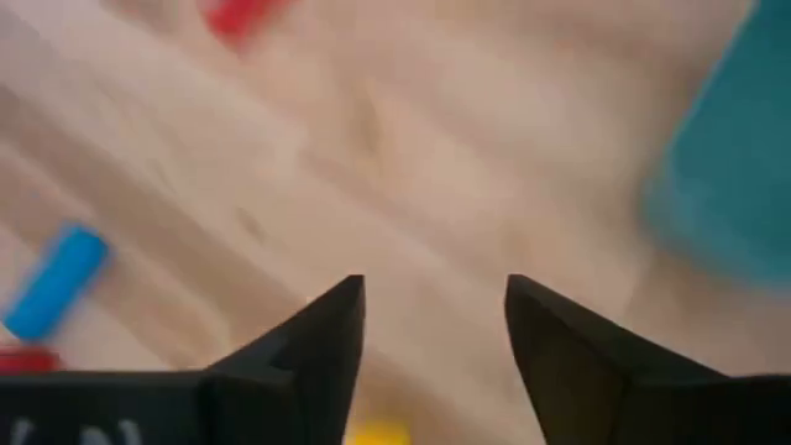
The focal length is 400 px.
I need to move sideways to line up with the small solid blue block at [78, 252], and the move is 22.1 cm left.
The approach depth from the fingertips to the small solid blue block at [78, 252] is about 13.8 cm.
